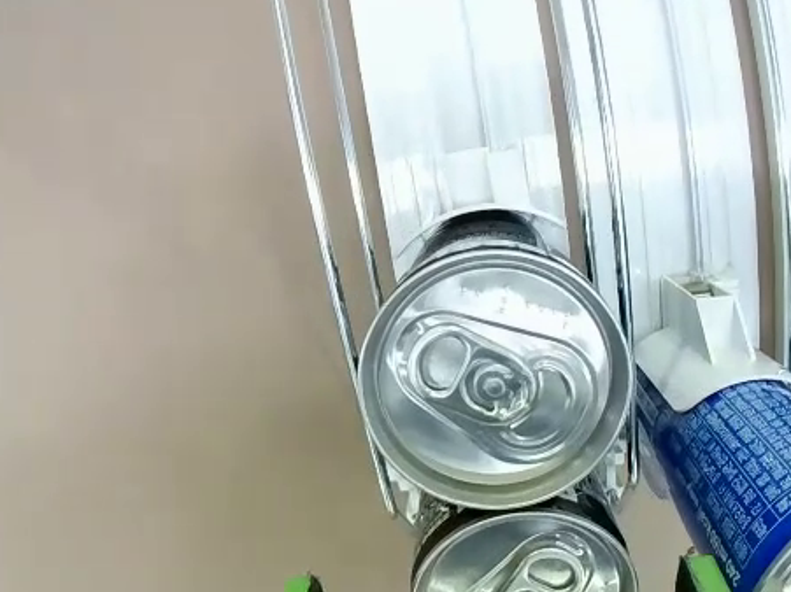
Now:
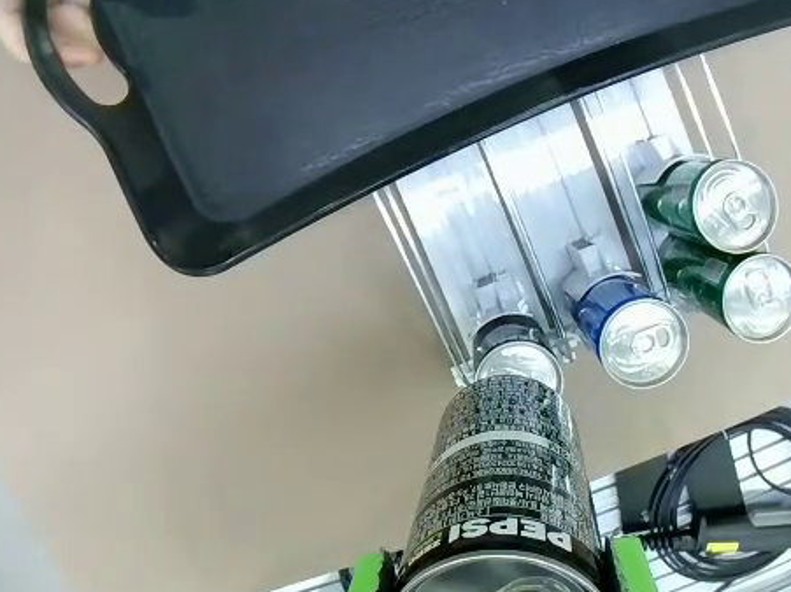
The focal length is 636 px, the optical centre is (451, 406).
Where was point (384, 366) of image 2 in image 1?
[266, 415]
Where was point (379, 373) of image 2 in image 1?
[255, 425]
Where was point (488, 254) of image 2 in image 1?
hidden
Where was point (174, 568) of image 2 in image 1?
out of view
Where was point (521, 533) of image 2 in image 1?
moved
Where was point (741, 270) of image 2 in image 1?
out of view
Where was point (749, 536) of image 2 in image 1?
out of view
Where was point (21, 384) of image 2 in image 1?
out of view
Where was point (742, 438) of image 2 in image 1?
out of view
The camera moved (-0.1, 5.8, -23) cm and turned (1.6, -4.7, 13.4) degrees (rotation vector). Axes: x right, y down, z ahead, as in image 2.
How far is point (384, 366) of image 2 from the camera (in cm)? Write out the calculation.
Same point in image 1: (266, 415)
Lens distortion: small
With the camera's turn undone = (266, 415) rotated by (-1.6, 4.7, -13.4) degrees = (330, 468)
Shift in y = 468 - 366 = 102 px
Pixels from centre = 468 - 406 = 62 px
Depth = (focal length * move down - pixels from centre * move ahead) / shift = (636 * 5.8 - 62 * (-23)) / 102 = (3688.8 - (-1426)) / 102 = 5114.8 / 102 = 50.1 cm
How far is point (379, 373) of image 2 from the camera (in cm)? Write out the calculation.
Same point in image 1: (255, 425)
Lens distortion: small
With the camera's turn undone = (255, 425) rotated by (-1.6, 4.7, -13.4) degrees = (322, 480)
Shift in y = 480 - 373 = 107 px
Pixels from centre = 480 - 406 = 74 px
Depth = (focal length * move down - pixels from centre * move ahead) / shift = (636 * 5.8 - 74 * (-23)) / 107 = (3688.8 - (-1702)) / 107 = 5390.8 / 107 = 50.4 cm
